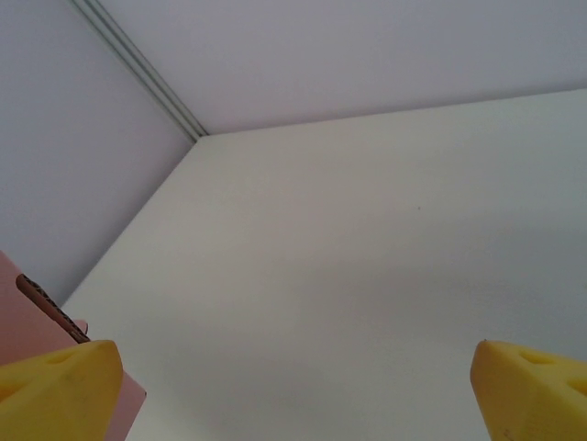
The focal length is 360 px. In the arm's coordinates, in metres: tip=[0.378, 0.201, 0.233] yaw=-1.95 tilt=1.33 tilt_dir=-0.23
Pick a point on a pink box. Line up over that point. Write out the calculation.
Pink box: at (31, 333)
Where the gripper would land: below the picture
Offset right in the picture ≈ -0.082 m
Offset up in the picture ≈ 0.016 m
Picture right, in the arm's axes = (cos(yaw), sin(yaw)) = (cos(-1.95), sin(-1.95)) = (-0.370, -0.929)
Picture up, in the arm's axes = (-sin(yaw), cos(yaw)) = (0.929, -0.370)
Move = offset right × picture right + offset up × picture up = -0.082 × (-0.370, -0.929) + 0.016 × (0.929, -0.370) = (0.045, 0.070) m
Goal = tip + move = (0.378, 0.201) + (0.045, 0.070) = (0.423, 0.271) m
Length of the move = √(0.045² + 0.070²) = 0.083 m
Lined up to begin with (within 0.02 m)? 0.083 ≥ 0.02, so no
